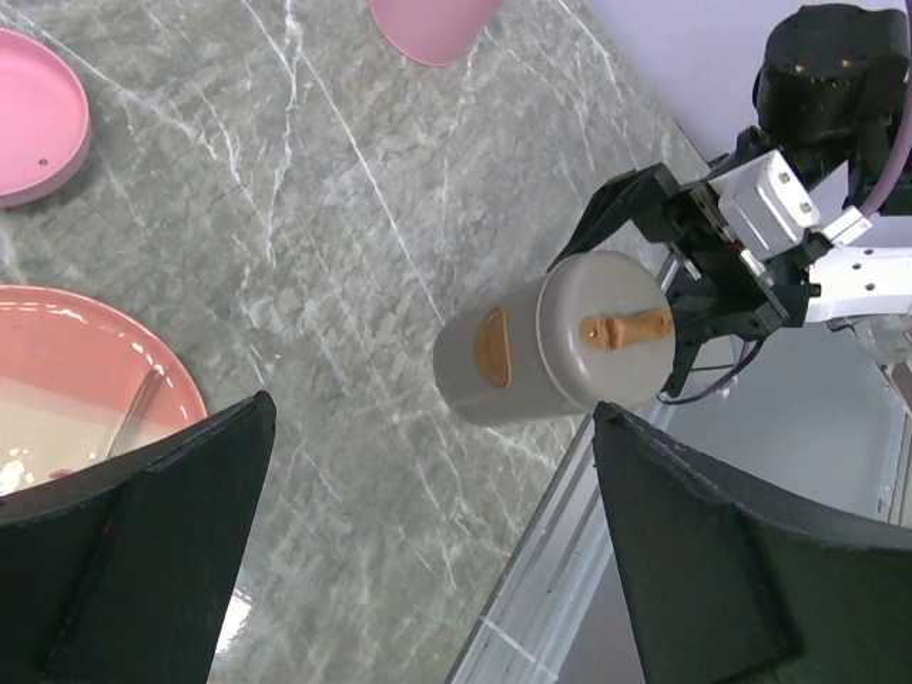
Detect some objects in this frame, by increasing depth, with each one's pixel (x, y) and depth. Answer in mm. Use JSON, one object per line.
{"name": "pink plate", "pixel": [80, 376], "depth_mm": 332}
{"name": "pink plate", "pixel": [44, 111], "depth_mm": 344}

